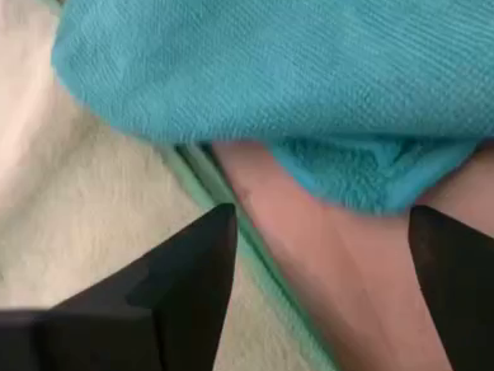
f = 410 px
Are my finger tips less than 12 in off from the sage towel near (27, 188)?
Yes.
